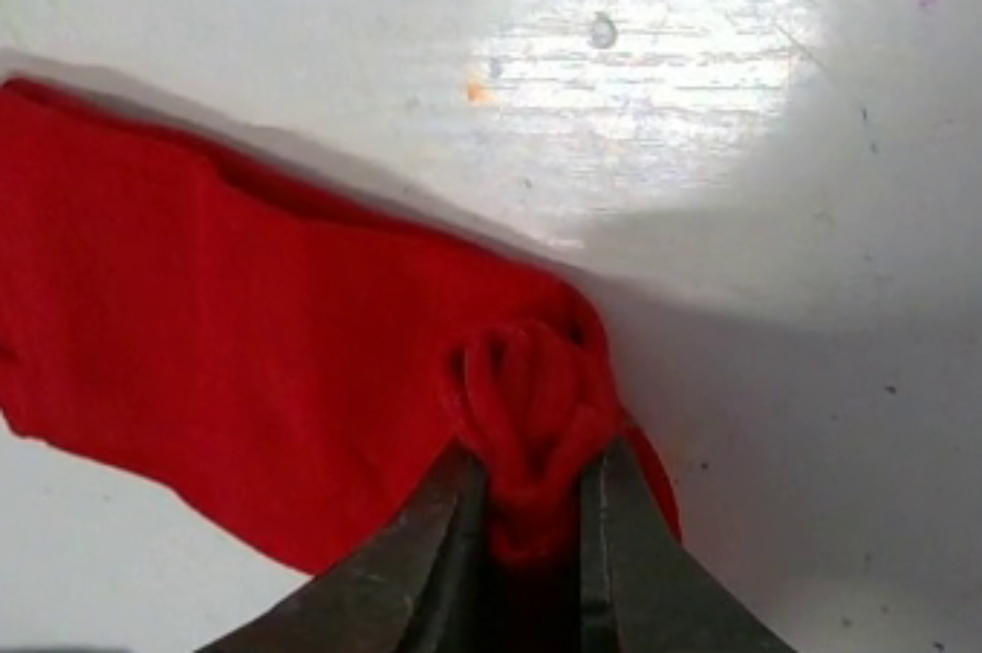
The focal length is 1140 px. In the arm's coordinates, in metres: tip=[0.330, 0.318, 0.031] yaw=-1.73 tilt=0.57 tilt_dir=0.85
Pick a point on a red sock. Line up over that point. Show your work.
Red sock: at (215, 327)
Going straight down, the gripper lands at: (605, 390)
Gap right in the image ~ -0.066 m
Gap up in the image ~ -0.005 m, ignoring height (the point only appears above the landing spot because of the viewpoint)
Image right, in the arm's axes = (cos(yaw), sin(yaw)) = (cos(-1.73), sin(-1.73)) = (-0.159, -0.987)
Image up, in the arm's axes = (-sin(yaw), cos(yaw)) = (0.987, -0.159)
Move = gap right * image right + gap up * image up = -0.066 * (-0.159, -0.987) + (-0.005) * (0.987, -0.159) = (0.006, 0.066) m
New position = tip + move = (0.330, 0.318) + (0.006, 0.066) = (0.336, 0.384) m
Distance to move = sqrt(0.006**2 + 0.066**2) = 0.066 m
Lined up already (within 0.02 m)? 0.066 >= 0.02, so no
